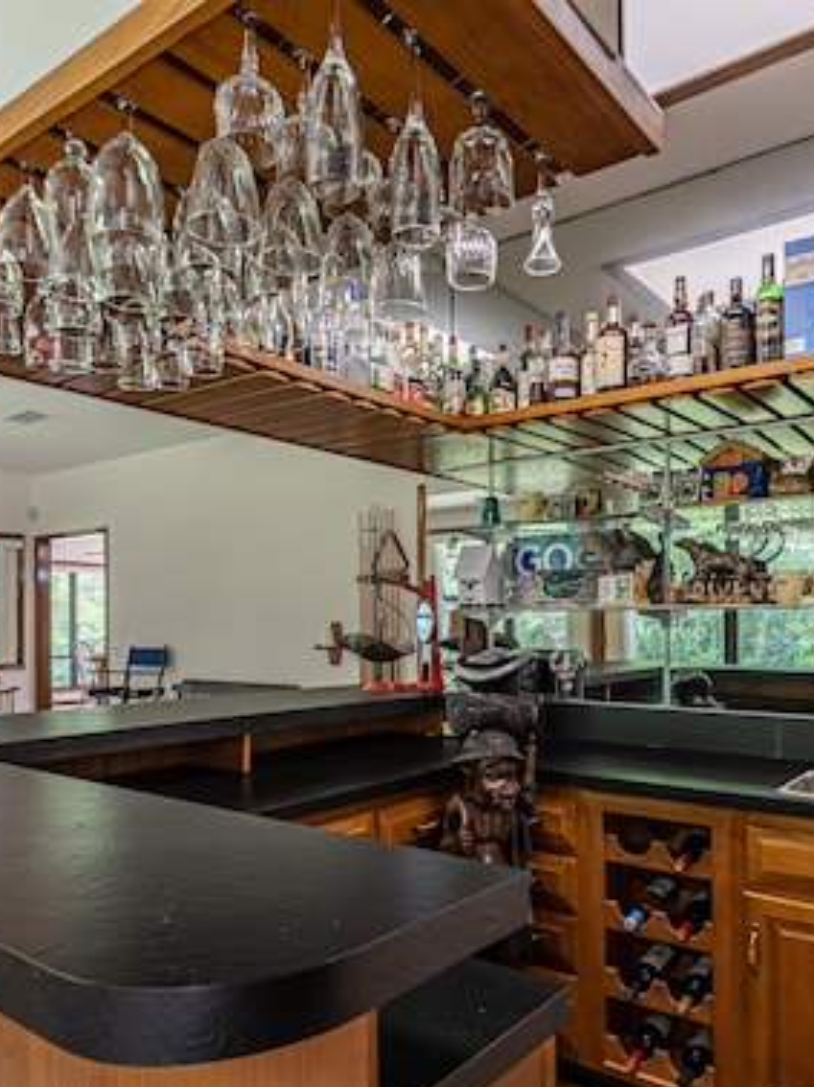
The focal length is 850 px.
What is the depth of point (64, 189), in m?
1.45
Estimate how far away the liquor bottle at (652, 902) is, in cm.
237.9
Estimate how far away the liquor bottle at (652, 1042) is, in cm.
239.3
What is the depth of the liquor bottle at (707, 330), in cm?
258.6
